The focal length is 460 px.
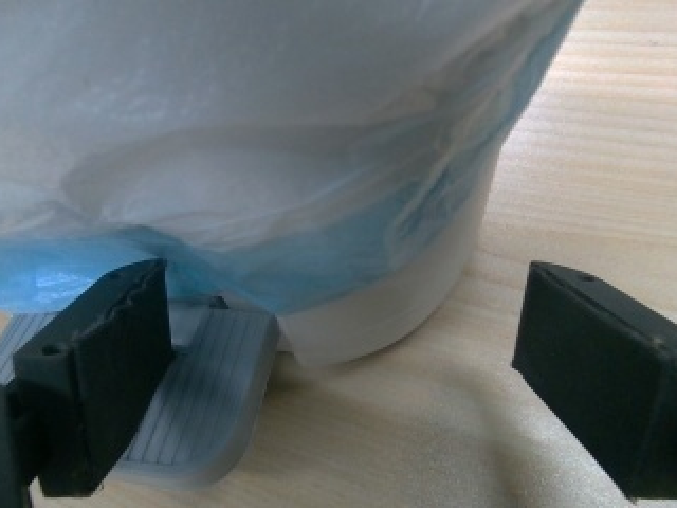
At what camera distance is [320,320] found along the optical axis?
103 millimetres

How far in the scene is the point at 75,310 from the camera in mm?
66

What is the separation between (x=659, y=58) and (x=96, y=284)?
0.723ft

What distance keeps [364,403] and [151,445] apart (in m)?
0.059

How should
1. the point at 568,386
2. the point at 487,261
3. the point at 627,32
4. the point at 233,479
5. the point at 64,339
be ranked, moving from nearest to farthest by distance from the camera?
the point at 64,339, the point at 568,386, the point at 233,479, the point at 487,261, the point at 627,32

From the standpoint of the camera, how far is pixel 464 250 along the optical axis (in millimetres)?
136

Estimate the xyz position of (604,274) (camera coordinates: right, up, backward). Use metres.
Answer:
(0.076, -0.006, -0.138)

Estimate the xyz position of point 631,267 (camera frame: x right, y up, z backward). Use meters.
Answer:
(0.084, -0.004, -0.138)

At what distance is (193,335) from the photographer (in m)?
0.099

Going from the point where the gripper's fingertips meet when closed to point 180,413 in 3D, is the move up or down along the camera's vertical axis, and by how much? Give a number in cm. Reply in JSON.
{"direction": "down", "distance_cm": 2.3}

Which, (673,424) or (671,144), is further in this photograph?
(671,144)

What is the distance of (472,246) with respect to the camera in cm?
14.3

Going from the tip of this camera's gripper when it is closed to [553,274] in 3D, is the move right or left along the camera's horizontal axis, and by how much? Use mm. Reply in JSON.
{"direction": "right", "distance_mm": 38}

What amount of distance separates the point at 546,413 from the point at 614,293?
0.163ft

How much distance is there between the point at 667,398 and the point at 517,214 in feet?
0.312

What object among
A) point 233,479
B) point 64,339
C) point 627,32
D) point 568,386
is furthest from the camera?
point 627,32

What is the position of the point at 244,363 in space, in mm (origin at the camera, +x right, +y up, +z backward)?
(-21, -24, -100)

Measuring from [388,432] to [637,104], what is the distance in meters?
0.152

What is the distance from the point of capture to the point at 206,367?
87 millimetres

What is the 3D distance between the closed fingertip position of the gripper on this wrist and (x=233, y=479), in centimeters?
5.7

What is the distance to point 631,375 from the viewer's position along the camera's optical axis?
0.068 metres

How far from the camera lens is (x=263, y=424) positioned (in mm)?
121

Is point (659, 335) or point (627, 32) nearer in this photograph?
point (659, 335)

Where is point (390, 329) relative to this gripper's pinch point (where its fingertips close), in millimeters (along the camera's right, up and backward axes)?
(13, -13, -7)

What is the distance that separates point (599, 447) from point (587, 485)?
0.043 m

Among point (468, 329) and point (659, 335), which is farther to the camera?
point (468, 329)

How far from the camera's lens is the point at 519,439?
11.4 cm
